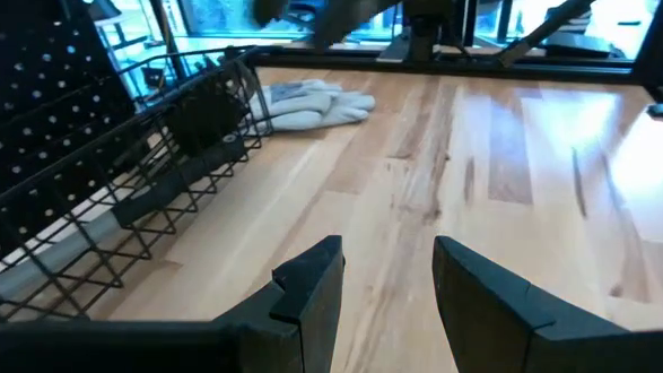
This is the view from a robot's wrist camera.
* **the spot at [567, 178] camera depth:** 39.9 cm
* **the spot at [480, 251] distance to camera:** 32.2 cm
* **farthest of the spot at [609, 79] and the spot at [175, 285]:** the spot at [609, 79]
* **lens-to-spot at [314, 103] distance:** 55.3 cm
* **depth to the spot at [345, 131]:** 53.4 cm
